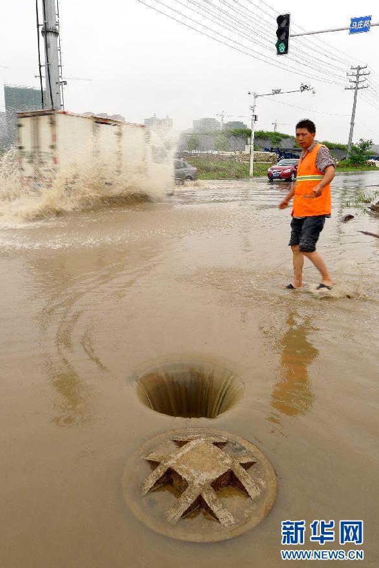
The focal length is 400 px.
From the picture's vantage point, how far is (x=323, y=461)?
7.01ft

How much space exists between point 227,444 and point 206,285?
9.52 feet

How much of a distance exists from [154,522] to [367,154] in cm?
6083

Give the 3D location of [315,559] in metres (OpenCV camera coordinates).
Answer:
(0.53, 1.17, 1.68)

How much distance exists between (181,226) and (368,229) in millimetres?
4272

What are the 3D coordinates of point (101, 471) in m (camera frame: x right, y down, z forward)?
(-0.45, 0.97, 2.06)

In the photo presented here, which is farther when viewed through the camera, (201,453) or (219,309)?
(219,309)

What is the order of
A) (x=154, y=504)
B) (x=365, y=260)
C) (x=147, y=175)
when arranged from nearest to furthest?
(x=154, y=504) < (x=365, y=260) < (x=147, y=175)

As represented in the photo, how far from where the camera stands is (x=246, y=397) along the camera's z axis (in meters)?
2.72

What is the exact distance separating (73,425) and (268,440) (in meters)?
1.16

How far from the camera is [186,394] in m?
3.04

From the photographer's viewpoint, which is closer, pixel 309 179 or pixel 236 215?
pixel 309 179

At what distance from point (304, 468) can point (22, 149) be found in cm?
1149

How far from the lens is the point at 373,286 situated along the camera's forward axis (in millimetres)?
4978

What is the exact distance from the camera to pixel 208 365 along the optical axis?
3143 millimetres

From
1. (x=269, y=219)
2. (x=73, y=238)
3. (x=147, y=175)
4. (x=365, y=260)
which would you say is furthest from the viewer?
(x=147, y=175)

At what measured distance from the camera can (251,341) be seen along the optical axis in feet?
11.7

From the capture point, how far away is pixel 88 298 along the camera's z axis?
4.53 metres

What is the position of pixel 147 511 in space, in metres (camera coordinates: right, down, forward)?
(-0.19, 1.05, 1.83)

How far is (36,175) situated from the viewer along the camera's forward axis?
11049mm

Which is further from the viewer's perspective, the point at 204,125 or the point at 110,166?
the point at 204,125

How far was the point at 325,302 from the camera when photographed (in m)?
4.47

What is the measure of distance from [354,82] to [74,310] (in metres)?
60.4
